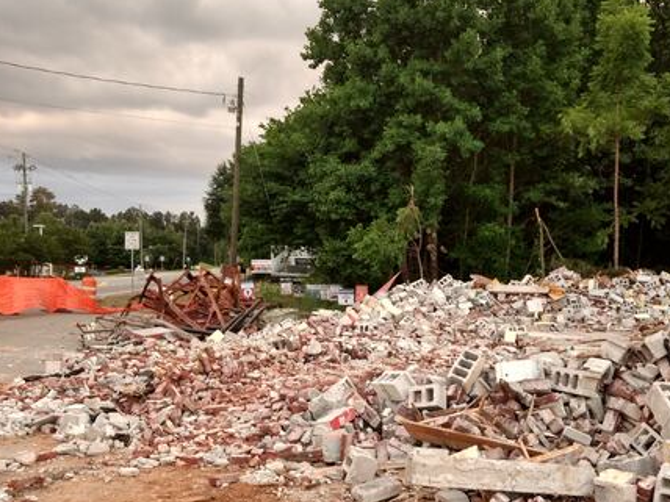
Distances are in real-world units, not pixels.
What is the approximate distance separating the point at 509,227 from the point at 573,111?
4.60m

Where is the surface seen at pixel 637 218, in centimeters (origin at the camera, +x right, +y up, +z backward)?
(1251, 137, -2796)

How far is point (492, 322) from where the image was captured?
14079 mm

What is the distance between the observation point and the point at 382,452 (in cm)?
669

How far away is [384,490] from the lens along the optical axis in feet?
18.8

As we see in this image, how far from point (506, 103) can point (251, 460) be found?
61.3ft

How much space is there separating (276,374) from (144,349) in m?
3.39

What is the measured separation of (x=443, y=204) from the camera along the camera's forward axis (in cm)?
2379

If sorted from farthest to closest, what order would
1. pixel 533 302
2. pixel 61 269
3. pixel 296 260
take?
pixel 61 269 → pixel 296 260 → pixel 533 302

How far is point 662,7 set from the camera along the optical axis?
92.8 feet

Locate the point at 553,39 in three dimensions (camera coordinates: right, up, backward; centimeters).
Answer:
(770, 744, -2433)

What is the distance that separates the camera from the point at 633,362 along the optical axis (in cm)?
760

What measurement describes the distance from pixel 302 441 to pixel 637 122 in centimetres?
1703

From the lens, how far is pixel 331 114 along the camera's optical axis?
23.2 m

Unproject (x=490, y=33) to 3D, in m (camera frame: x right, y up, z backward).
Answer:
(5.22, 7.26, -23.24)

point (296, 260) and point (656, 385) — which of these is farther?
point (296, 260)

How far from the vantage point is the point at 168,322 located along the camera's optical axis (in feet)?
47.8

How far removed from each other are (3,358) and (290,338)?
556 centimetres

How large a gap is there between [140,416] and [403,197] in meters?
14.7

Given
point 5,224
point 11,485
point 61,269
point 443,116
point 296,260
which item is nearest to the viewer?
point 11,485

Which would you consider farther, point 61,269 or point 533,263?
point 61,269

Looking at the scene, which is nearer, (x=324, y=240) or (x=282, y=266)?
(x=324, y=240)

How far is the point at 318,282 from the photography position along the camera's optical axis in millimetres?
25156
